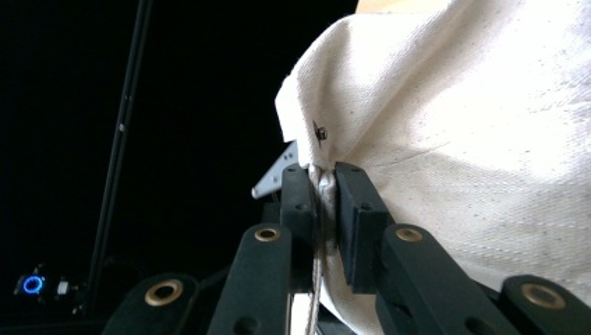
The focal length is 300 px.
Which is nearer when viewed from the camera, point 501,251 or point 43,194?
point 501,251

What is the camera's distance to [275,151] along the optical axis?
1271 mm

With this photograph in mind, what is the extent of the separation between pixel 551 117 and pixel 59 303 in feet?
4.823

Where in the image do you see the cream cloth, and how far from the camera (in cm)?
(474, 140), 13.8 cm

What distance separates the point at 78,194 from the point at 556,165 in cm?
124.7

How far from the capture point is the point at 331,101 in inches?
4.75

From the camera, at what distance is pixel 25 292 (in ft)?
3.429

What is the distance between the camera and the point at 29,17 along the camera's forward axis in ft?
2.772

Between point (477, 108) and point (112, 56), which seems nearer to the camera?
point (477, 108)

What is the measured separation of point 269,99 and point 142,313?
1180 millimetres

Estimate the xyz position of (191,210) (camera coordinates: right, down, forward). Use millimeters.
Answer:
(-412, 171, 1208)

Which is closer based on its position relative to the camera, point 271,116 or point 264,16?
point 264,16

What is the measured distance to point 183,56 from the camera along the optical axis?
102.5cm

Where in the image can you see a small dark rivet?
(321,131)

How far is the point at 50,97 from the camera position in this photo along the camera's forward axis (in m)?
0.916

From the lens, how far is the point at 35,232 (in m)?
1.012

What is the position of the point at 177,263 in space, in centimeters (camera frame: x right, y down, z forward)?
(-48.6, 39.7, 125.3)

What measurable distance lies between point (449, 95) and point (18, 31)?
3.780 ft

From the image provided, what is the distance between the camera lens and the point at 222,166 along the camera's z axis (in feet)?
3.948
